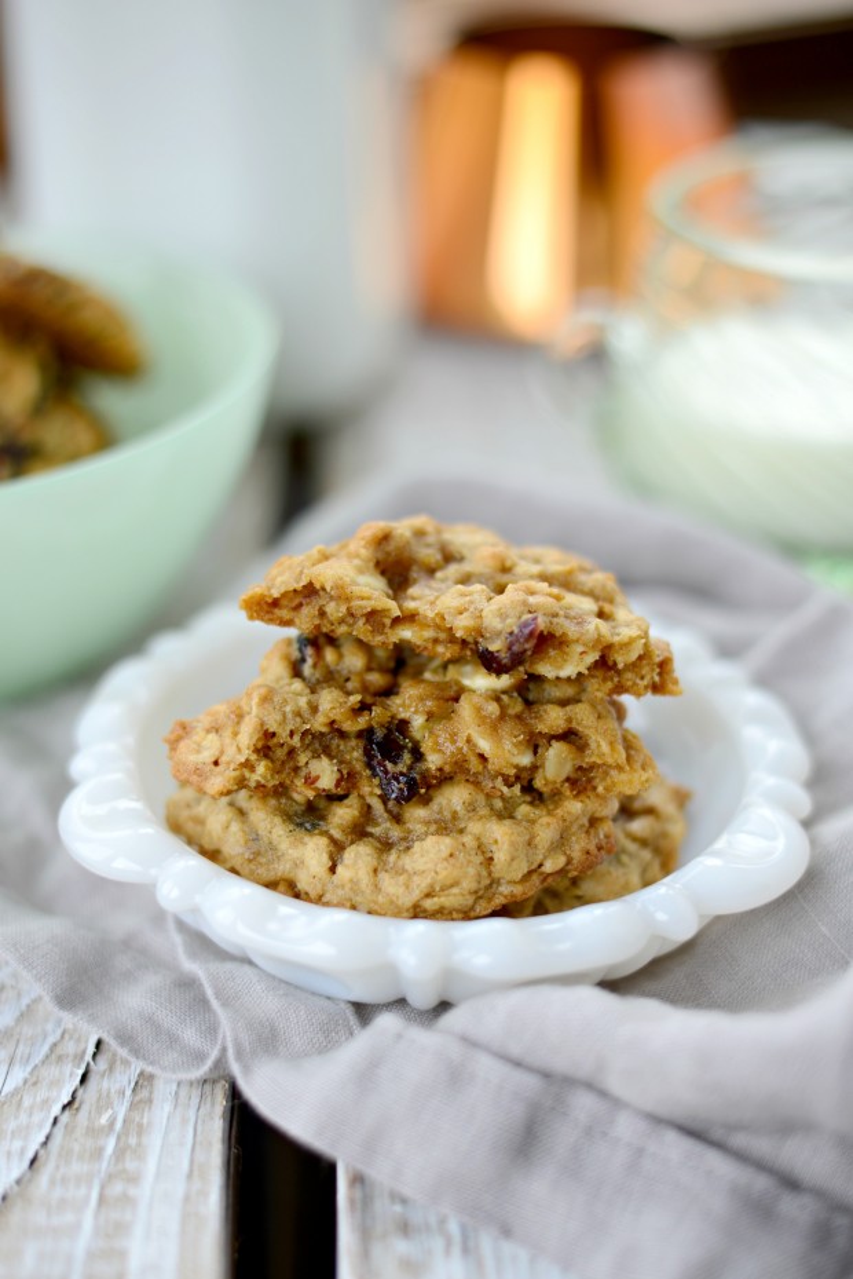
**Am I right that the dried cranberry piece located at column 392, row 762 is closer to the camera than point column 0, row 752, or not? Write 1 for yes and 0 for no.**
1

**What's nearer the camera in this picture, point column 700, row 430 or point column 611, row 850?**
point column 611, row 850

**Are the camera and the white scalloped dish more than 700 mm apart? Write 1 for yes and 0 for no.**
0

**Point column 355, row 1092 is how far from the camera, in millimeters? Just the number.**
304

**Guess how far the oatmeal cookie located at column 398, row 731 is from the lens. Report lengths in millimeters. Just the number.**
338

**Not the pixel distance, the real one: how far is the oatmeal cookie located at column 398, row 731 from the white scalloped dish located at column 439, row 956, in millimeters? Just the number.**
45

